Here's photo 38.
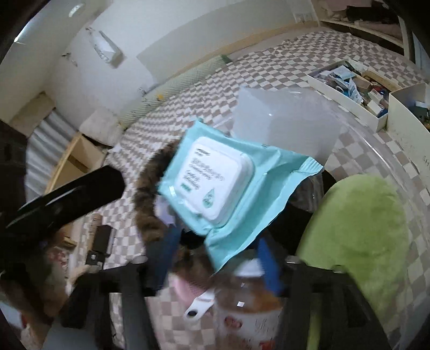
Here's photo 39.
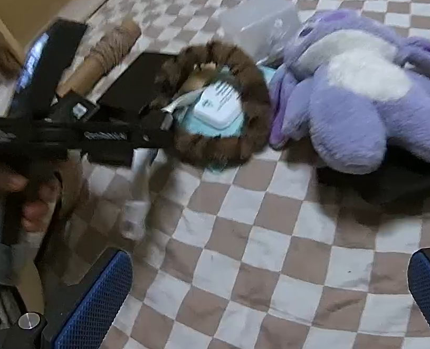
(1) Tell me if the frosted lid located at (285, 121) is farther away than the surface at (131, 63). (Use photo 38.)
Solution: no
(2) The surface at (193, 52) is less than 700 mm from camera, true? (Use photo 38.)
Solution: no
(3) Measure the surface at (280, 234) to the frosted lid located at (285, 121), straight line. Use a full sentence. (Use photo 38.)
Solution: Going straight from the surface at (280, 234) to the frosted lid located at (285, 121) covers 102 mm.
